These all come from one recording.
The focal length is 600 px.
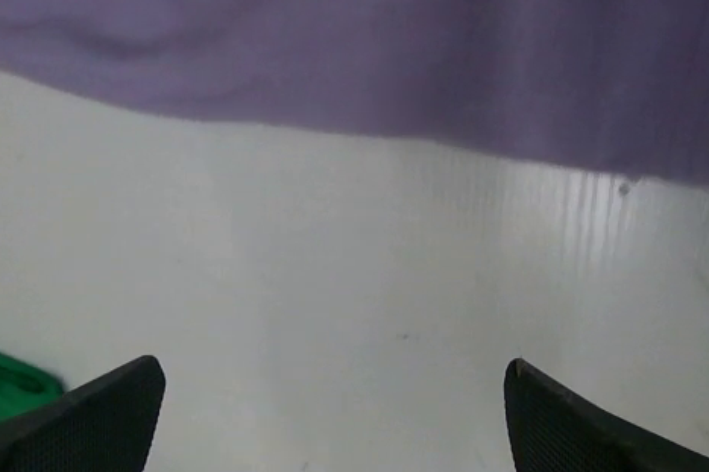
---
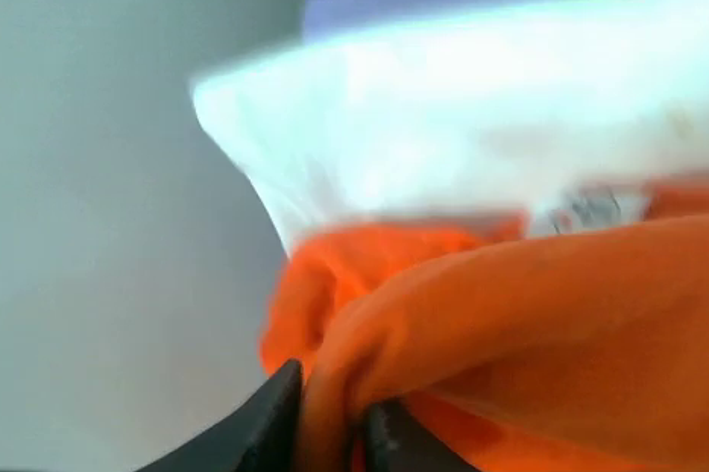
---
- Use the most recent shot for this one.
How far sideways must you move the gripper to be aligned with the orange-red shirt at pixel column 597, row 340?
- Best guess: 6.0 cm to the right.
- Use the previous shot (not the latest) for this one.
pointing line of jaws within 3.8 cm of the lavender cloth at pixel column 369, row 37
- yes
